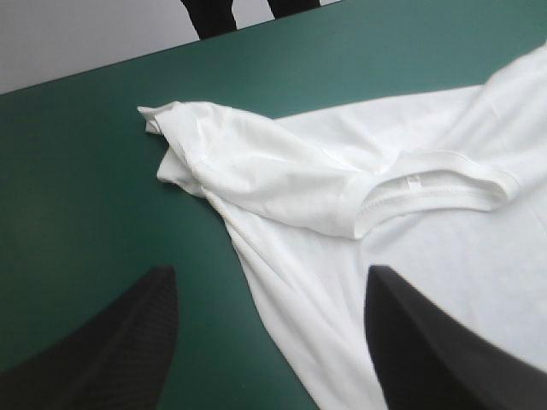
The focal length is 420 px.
Point <268, 344> is less than 100 cm from camera, true? Yes.
Find the distance between point <82, 29> and point <59, 235>. Give it in centimeters. Leave out the unit. 144.9
Compute the depth of point <82, 29> in camera coordinates. Give it in centimeters. Leave out the unit. 165.7
Distance, point <208, 115> to point <268, 344>? Give it in centimeters. Leave out the unit. 27.0
Point <453, 313> and point <16, 181>: which is further from the camera? point <16, 181>
In three-dimensional space, how far apart are point <16, 181> and point <497, 240>? Give it in centimeters. Leave out the unit. 54.2
